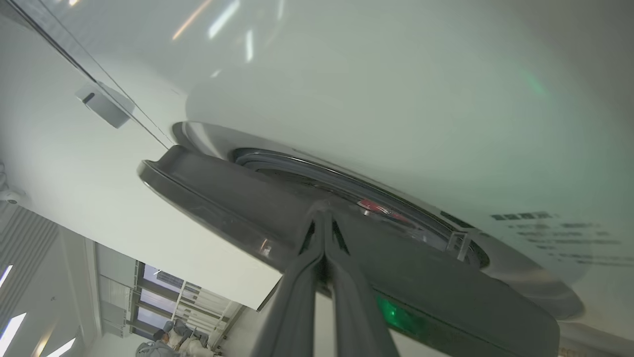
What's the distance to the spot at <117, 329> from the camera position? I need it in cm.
About 309.7 centimetres from the camera.

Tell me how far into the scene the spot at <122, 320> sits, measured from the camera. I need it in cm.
About 302.7 centimetres from the camera.

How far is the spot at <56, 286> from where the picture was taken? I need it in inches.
Estimated at 86.4 inches.

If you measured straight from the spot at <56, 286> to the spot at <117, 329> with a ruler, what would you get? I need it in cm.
Approximately 127.5 centimetres.

